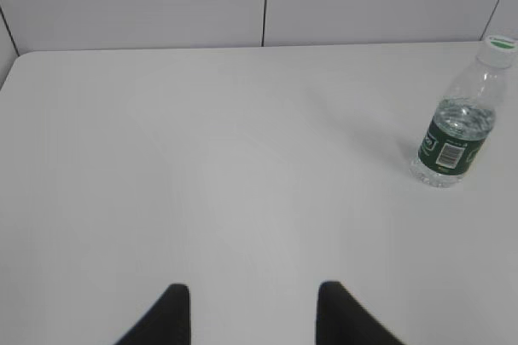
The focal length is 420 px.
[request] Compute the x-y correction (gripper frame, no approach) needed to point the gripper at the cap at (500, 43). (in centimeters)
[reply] 25 right, then 6 up
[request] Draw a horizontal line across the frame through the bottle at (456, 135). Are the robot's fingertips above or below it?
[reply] below
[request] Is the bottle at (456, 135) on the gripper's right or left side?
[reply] right
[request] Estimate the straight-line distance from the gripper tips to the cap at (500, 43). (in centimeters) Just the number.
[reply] 43
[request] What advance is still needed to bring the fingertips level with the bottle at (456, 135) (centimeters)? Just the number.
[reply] 36
